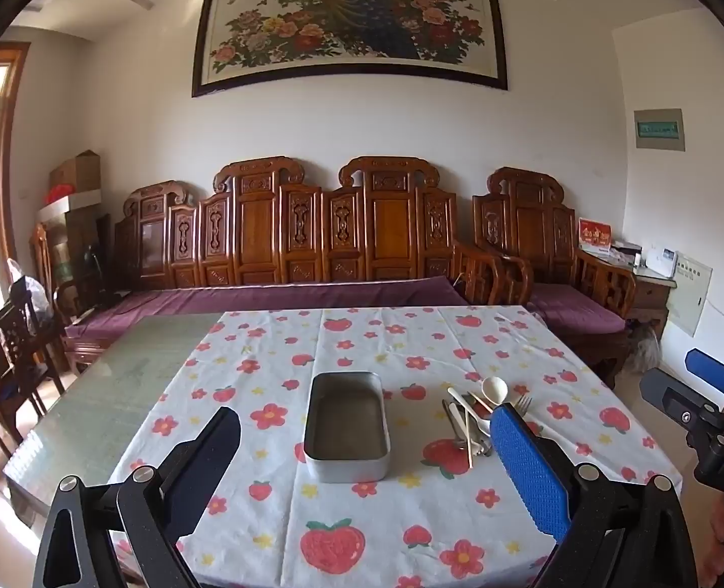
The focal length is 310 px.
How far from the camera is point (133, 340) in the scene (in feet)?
2.525

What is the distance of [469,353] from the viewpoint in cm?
70.7

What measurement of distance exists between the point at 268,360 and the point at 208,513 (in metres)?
0.409

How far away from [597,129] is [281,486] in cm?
244.3

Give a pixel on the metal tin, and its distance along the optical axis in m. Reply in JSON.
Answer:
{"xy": [347, 427], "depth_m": 0.490}

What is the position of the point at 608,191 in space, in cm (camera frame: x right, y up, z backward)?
(166.7, 74.7, -153.4)

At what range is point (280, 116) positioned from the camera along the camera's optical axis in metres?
1.444

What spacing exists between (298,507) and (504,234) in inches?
64.24

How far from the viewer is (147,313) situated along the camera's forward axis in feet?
4.028

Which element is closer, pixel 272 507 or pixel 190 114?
pixel 272 507

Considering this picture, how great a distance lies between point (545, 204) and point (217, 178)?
6.097 ft

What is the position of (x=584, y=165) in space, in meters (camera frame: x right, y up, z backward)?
(1.424, 0.870, -1.495)

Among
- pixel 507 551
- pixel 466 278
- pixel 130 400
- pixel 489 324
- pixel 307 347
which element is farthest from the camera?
pixel 466 278

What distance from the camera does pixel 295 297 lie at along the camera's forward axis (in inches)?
54.09

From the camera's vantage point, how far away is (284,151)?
4.953 feet

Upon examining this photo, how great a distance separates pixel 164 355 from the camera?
0.699 m

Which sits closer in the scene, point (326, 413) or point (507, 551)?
point (507, 551)

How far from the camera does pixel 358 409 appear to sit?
53.3 centimetres
